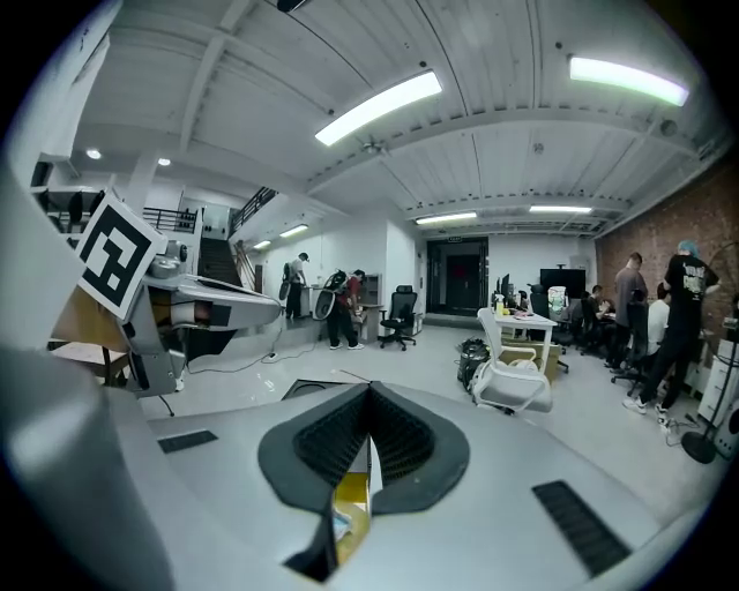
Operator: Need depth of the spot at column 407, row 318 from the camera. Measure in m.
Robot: 3.01 m.
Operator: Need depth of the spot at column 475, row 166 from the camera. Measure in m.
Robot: 1.94 m.
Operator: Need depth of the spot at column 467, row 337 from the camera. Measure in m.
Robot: 3.32 m.
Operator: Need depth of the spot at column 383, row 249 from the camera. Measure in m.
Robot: 3.17 m.
